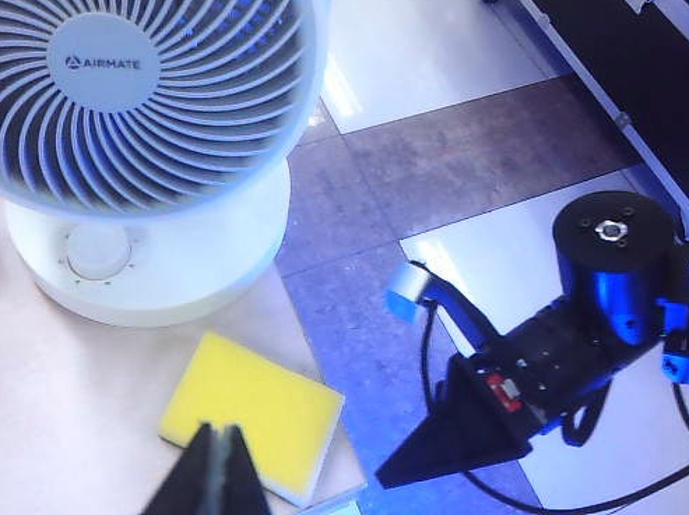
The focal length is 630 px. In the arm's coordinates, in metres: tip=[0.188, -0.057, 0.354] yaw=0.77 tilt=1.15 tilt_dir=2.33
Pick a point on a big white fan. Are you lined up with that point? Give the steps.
Big white fan: pixel (95, 55)
Going straight down, the gripper lands: below the picture
Gap right in the picture ≈ -0.068 m
Gap up in the picture ≈ 0.172 m
Picture right, in the arm's axes = (cos(yaw), sin(yaw)) = (cos(0.77), sin(0.77)) = (0.718, 0.696)
Picture up, in the arm's axes = (-sin(yaw), cos(yaw)) = (-0.696, 0.718)
Move = gap right × picture right + gap up × picture up = -0.068 × (0.718, 0.696) + 0.172 × (-0.696, 0.718) = (-0.169, 0.076) m
New position = tip + move = (0.188, -0.057) + (-0.169, 0.076) = (0.019, 0.019) m
Distance to move = √((-0.169)² + 0.076²) = 0.185 m
Lined up (within 0.02 m)? 0.185 ≥ 0.02, so no
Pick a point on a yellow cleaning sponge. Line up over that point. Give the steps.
Yellow cleaning sponge: pixel (253, 415)
Going straight down, the gripper lands: below the picture
Gap right in the picture ≈ 0.004 m
Gap up in the picture ≈ 0.093 m
Picture right, in the arm's axes = (cos(yaw), sin(yaw)) = (cos(0.77), sin(0.77)) = (0.718, 0.696)
Picture up, in the arm's axes = (-sin(yaw), cos(yaw)) = (-0.696, 0.718)
Move = gap right × picture right + gap up × picture up = 0.004 × (0.718, 0.696) + 0.093 × (-0.696, 0.718) = (-0.062, 0.070) m
New position = tip + move = (0.188, -0.057) + (-0.062, 0.070) = (0.126, 0.013) m
Distance to move = √((-0.062)² + 0.070²) = 0.094 m
Lined up before the move (within 0.02 m)? 0.094 ≥ 0.02, so no
